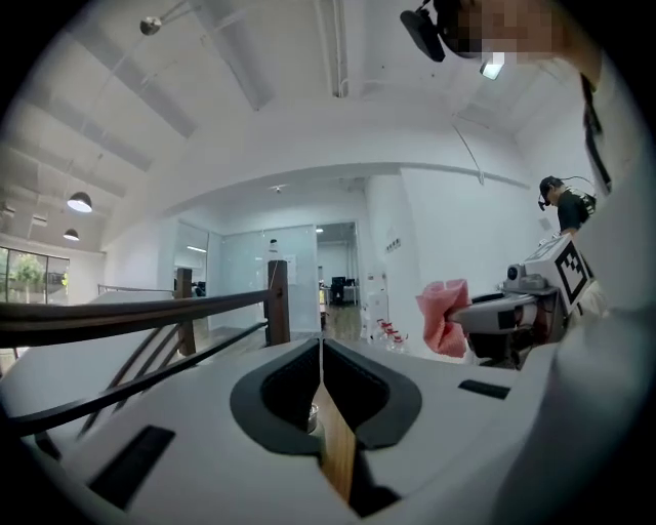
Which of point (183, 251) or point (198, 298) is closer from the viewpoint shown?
point (198, 298)

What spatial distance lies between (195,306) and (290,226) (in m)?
3.342

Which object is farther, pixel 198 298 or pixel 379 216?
pixel 379 216

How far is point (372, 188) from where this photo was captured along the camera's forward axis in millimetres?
2762

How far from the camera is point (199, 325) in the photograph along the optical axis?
134.63 inches

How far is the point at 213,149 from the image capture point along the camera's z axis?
5.537ft

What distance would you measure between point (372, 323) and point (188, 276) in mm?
2803

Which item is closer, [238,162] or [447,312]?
[447,312]

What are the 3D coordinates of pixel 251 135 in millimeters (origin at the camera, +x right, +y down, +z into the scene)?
(-1038, -1745, 1624)

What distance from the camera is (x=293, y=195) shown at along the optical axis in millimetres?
3700

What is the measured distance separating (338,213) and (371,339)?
9.082 feet

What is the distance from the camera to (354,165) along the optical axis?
56.36 inches

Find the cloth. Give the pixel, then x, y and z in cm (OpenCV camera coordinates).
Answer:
(439, 316), at (11.8, 5.6, 13.8)

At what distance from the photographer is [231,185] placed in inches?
60.77

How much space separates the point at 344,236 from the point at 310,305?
2.627 m

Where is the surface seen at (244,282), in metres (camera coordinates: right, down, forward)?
(-2.102, 0.484, 3.610)

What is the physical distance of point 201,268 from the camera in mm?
3254

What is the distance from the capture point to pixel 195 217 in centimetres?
280.9
